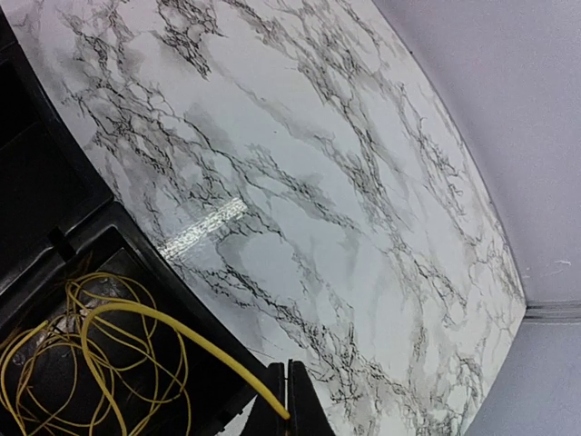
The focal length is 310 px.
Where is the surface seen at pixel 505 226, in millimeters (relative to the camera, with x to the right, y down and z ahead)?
(376, 19, 438)

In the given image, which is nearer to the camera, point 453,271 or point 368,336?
point 368,336

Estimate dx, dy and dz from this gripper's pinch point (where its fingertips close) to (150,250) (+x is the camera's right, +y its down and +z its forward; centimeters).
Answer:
(-6.3, -3.6, 4.2)

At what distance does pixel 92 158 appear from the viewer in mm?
199

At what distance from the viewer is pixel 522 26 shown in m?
0.275

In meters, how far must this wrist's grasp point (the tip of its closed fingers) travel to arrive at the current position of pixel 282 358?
0.155

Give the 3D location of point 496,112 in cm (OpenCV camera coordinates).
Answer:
(31.8, -15.4, 37.5)

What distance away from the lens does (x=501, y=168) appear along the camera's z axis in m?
0.414

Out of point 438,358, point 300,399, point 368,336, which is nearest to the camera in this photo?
point 300,399

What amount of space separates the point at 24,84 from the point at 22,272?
0.098 metres

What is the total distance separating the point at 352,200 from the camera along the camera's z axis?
0.965 ft

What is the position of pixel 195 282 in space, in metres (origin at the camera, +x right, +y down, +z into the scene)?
(-0.064, 0.048, 0.218)

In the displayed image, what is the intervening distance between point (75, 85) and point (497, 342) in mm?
614

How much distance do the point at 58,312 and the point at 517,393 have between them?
0.610 m

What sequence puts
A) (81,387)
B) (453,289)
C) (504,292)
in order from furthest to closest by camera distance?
(504,292), (453,289), (81,387)

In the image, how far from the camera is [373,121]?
1.079 ft

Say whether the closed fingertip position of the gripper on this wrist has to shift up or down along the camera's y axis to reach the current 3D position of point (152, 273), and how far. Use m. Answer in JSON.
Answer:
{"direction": "up", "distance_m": 0.025}

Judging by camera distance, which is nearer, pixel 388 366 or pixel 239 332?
pixel 239 332

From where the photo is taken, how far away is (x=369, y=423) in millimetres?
260

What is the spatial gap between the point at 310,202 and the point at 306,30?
0.203 m

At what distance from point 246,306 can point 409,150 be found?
0.855 ft

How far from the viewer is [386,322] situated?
28.7 centimetres

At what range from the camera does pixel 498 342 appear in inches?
15.16

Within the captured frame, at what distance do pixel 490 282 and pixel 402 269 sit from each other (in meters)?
0.207

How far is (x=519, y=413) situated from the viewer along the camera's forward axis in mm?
322

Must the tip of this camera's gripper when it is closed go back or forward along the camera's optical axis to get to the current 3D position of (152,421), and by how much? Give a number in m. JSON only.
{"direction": "forward", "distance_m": 0.069}

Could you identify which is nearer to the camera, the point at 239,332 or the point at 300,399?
the point at 300,399
